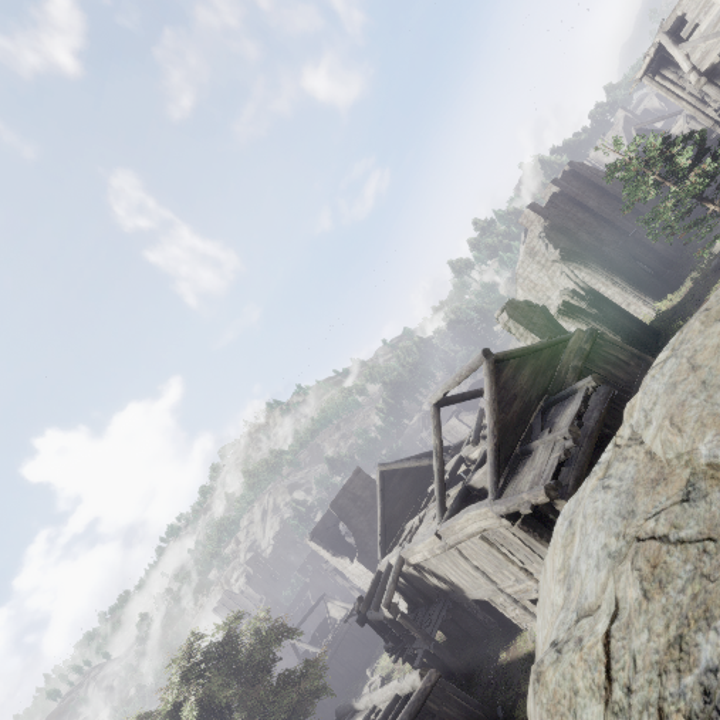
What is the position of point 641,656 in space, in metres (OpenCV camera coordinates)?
(1.44, 1.52, 2.21)

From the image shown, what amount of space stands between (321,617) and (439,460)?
192ft

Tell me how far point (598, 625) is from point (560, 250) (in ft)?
102

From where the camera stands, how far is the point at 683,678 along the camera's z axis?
76.7 inches

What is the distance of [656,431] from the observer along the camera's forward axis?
3.61 meters

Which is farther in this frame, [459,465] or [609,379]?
[459,465]

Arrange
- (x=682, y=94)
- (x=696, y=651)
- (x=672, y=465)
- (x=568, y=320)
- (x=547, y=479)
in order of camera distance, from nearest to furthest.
(x=696, y=651)
(x=672, y=465)
(x=547, y=479)
(x=568, y=320)
(x=682, y=94)

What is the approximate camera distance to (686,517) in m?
2.65

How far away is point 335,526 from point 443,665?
19563 mm

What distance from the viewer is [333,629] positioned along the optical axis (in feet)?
143

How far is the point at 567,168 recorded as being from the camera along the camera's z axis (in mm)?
37957

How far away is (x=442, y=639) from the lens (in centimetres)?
2399

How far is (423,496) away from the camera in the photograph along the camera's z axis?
1053 inches

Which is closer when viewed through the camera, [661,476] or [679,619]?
[679,619]

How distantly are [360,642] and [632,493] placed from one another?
143 feet

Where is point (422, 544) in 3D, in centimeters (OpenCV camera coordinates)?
(269, 779, 1878)

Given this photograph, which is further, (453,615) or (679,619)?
(453,615)

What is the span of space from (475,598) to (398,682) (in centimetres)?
470

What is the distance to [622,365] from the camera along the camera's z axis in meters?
17.5

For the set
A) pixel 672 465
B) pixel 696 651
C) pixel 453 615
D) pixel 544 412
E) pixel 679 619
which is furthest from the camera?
pixel 453 615

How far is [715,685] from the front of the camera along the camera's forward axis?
5.96 ft

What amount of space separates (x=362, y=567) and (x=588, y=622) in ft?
110

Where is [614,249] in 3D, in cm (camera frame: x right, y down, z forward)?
(1893, -815, 3311)
